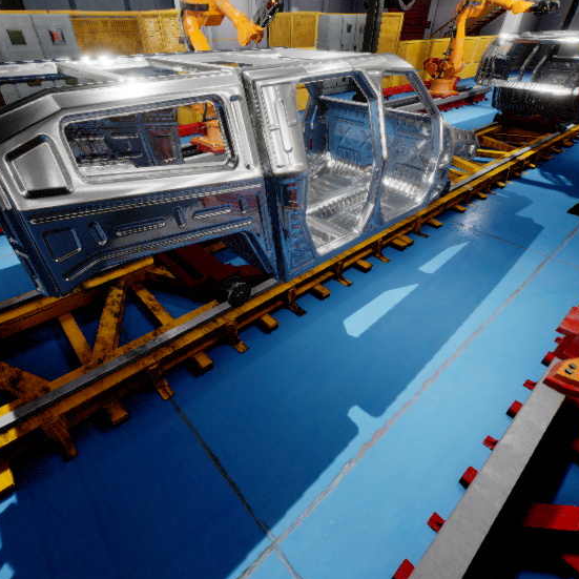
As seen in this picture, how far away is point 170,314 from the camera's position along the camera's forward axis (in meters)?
2.96

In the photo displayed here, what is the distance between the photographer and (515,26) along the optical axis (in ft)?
50.7

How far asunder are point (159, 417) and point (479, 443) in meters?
2.04

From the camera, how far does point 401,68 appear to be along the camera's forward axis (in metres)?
2.62

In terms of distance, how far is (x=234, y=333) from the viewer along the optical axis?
8.71ft

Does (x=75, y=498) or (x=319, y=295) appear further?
(x=319, y=295)

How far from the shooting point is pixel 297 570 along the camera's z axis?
5.27 feet

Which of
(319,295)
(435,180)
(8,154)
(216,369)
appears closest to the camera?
(8,154)

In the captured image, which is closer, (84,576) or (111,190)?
(111,190)

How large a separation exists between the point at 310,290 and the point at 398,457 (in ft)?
5.41

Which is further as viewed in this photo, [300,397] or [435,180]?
[435,180]

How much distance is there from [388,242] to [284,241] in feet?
6.53

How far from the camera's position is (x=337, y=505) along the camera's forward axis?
6.01 feet

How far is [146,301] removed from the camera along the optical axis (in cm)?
299

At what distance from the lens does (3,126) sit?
1.13 m

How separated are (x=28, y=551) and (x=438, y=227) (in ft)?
15.3

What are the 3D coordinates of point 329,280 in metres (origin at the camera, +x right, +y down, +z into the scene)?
(0.39, -0.09, 3.43)

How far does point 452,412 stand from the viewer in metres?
2.31

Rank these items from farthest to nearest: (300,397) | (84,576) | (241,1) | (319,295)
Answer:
(241,1) → (319,295) → (300,397) → (84,576)

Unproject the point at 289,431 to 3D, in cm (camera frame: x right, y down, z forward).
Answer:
(-1, 91, 215)

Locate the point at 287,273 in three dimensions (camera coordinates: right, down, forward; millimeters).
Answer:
(-23, -115, 2483)

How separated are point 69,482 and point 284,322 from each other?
1815mm

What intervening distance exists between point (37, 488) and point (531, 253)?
4.86 metres
